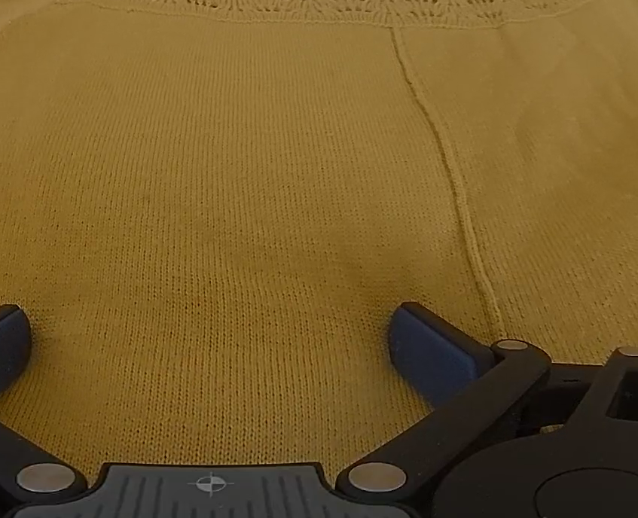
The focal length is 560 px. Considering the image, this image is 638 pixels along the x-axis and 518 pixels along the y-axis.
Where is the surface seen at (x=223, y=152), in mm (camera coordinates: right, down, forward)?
(-27, -31, 158)

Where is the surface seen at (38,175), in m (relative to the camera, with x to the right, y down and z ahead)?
(-0.082, -0.024, 0.150)

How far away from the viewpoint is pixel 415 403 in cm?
11.8

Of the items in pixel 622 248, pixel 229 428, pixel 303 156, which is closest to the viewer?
pixel 229 428

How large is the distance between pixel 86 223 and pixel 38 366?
0.04 meters

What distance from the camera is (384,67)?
0.627 ft

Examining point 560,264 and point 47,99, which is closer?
point 560,264

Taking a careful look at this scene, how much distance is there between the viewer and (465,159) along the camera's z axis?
0.16 meters

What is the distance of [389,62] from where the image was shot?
0.638 feet

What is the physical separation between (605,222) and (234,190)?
10.2 centimetres

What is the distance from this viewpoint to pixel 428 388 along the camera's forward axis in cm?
11.1

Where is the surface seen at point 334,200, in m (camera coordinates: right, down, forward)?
(0.004, -0.015, 0.146)

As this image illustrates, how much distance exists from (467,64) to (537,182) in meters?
0.07

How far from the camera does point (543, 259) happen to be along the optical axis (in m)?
0.13

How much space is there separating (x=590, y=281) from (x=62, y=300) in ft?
0.42

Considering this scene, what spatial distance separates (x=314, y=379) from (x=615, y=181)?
0.10 meters

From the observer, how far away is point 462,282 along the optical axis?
133 mm

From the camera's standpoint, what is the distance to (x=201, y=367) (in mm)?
118

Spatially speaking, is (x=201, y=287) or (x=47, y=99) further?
(x=47, y=99)

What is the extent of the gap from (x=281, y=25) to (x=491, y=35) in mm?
86

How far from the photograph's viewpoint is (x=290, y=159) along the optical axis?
0.16 meters

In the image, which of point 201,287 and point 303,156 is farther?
point 303,156

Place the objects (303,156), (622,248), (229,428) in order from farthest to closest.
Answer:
(303,156), (622,248), (229,428)
